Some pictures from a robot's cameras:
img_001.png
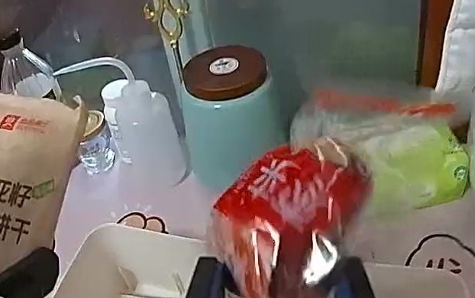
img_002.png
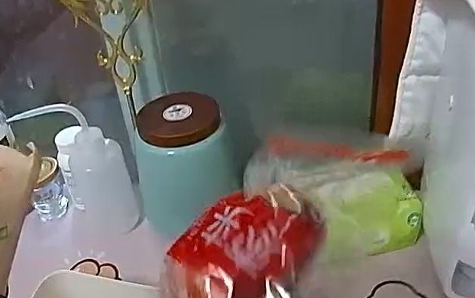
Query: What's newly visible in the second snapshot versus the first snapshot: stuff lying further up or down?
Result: Up
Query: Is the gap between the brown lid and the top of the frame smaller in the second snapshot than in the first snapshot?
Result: No
